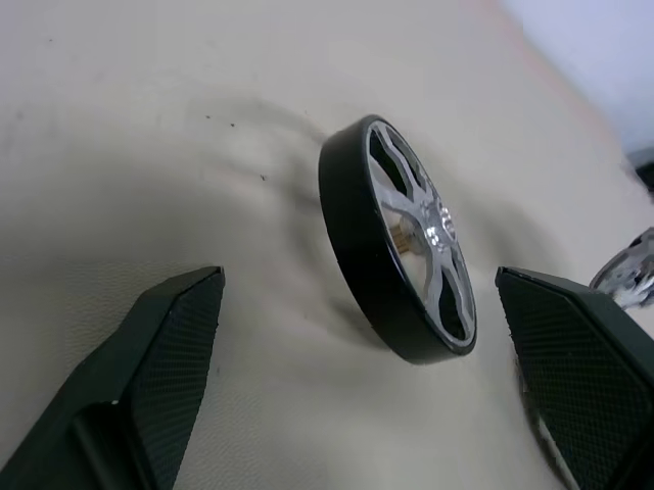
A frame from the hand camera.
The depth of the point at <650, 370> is 6 cm.
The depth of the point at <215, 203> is 12 cm.
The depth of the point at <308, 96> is 17 cm.
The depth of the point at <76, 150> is 10 cm.
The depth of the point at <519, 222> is 27 cm.
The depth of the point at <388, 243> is 10 cm.
